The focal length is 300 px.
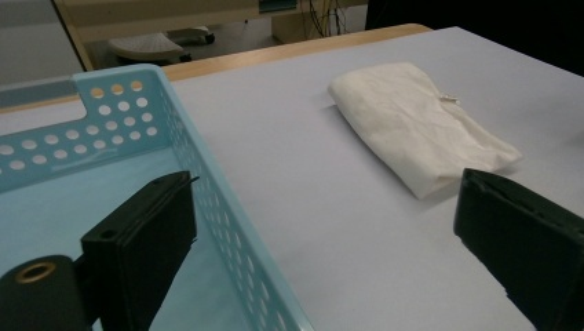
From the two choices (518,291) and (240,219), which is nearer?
(518,291)

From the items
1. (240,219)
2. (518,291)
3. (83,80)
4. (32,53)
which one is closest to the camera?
(518,291)

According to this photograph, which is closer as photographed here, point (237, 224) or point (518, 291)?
point (518, 291)

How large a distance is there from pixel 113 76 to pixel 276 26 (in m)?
2.006

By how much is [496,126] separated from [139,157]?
402mm

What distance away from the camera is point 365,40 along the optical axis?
0.590 metres

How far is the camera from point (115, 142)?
0.272m

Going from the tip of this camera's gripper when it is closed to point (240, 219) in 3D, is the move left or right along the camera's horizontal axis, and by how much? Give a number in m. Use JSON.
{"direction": "left", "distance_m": 0.034}

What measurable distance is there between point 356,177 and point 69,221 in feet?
0.798

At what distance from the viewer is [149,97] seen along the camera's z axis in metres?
0.263

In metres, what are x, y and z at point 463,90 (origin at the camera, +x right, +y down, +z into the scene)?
(0.242, -0.107, 0.421)

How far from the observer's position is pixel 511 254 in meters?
0.072

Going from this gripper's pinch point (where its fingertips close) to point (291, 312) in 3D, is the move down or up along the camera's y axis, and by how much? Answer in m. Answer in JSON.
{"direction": "down", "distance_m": 0.049}

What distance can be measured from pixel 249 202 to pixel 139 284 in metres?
0.194

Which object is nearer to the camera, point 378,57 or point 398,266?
point 398,266

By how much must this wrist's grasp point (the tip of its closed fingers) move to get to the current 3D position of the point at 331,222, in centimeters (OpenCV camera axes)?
(2.2, 3.9, 13.2)

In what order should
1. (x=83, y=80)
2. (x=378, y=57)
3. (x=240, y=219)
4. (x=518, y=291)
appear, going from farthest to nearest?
(x=378, y=57) → (x=83, y=80) → (x=240, y=219) → (x=518, y=291)

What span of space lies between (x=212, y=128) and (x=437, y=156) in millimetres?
229

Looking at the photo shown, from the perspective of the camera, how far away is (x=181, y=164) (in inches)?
10.92

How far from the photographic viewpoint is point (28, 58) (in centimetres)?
108.5

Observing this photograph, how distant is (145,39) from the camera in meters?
1.691

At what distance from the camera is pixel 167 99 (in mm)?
236

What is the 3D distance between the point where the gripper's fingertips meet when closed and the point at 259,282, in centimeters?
5.9

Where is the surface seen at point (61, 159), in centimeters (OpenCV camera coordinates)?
(-20.0, -0.6, 25.6)

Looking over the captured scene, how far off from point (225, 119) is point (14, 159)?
0.187 m

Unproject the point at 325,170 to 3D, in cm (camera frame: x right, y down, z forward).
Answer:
(3.2, 0.5, 29.0)

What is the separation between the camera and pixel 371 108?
31.1 cm
